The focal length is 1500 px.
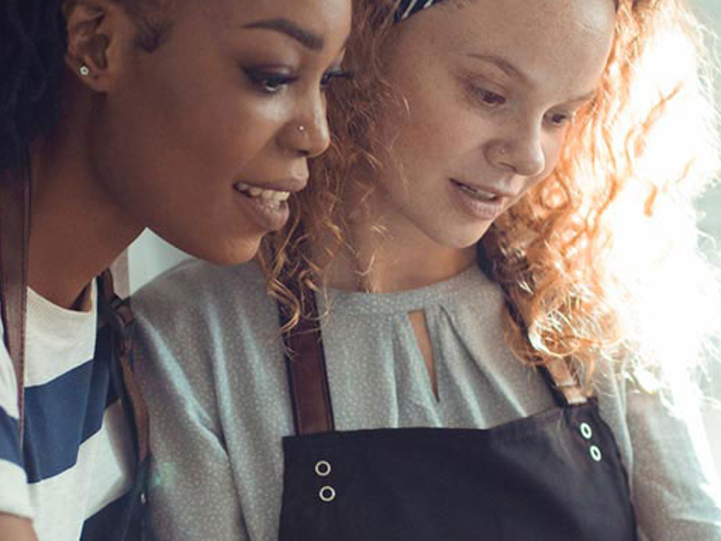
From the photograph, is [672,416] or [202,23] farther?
[672,416]

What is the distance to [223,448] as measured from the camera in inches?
46.4

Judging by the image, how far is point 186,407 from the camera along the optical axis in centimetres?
117

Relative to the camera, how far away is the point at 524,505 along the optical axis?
1.21 meters

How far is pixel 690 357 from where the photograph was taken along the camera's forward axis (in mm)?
1400

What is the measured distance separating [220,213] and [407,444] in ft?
1.18

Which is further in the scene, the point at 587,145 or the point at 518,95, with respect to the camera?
the point at 587,145

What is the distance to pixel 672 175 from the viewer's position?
141cm

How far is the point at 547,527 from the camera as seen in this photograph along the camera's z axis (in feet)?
3.98

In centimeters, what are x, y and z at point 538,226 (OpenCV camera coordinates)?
(16, -4, 136)

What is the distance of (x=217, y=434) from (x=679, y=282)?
49 cm

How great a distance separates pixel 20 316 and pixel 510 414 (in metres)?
0.52

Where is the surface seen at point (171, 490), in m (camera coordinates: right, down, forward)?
(-0.15, 0.17, 1.16)

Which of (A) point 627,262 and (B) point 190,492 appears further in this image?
(A) point 627,262

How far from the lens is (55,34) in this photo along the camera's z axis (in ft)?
2.81

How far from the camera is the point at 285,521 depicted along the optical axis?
1171 millimetres

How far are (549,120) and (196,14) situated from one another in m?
0.42

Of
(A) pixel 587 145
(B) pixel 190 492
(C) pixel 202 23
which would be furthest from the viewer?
(A) pixel 587 145

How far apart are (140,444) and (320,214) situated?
0.25 metres

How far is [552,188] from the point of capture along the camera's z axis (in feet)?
4.48

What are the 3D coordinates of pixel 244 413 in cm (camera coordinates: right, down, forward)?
(-9, 12, 121)

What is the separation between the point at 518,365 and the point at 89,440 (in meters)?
0.42

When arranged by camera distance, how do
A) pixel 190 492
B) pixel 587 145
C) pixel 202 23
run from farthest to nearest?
pixel 587 145, pixel 190 492, pixel 202 23
